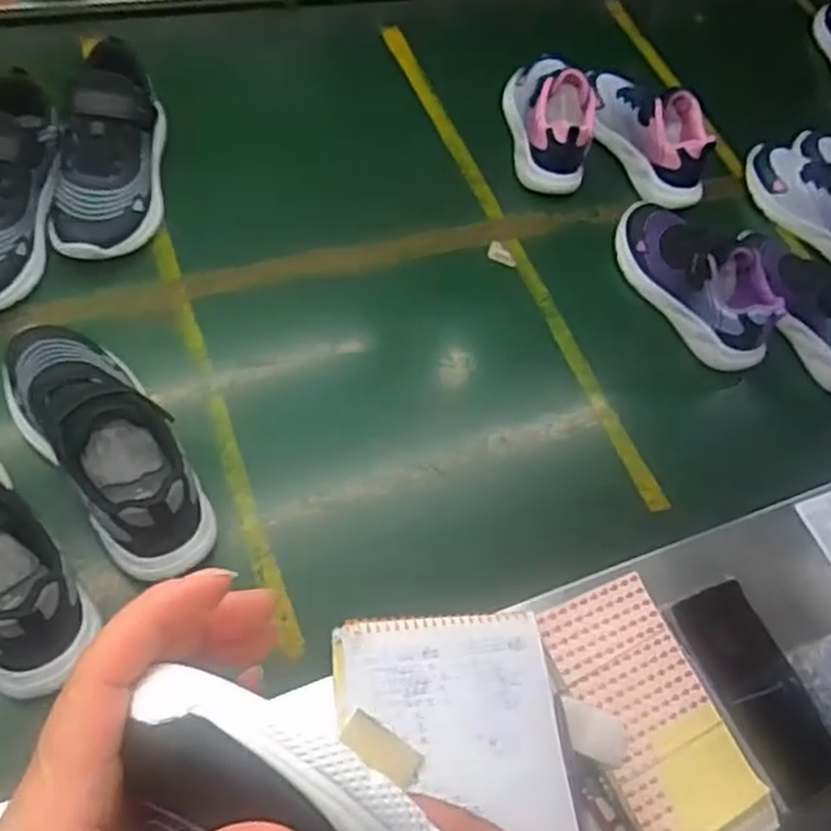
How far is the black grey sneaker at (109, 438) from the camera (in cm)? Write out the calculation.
Edge pixels: (25, 329), (197, 566)
Physical span parallel to the image plane ≈ 21.6 cm
Span in pixels = √((197 - 25)² + (566 - 329)²) = 293 px
Focal length ≈ 800 px
Depth = focal length · physical span / span in pixels = 800 · 21.6 / 293 = 59.0 cm
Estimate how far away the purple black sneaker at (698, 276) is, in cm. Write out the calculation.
Edge pixels: (631, 205), (766, 353)
Physical span parallel to the image plane ≈ 20.4 cm
Span in pixels = √((766 - 631)² + (353 - 205)²) = 200 px
Depth = focal length · physical span / span in pixels = 800 · 20.4 / 200 = 81.6 cm
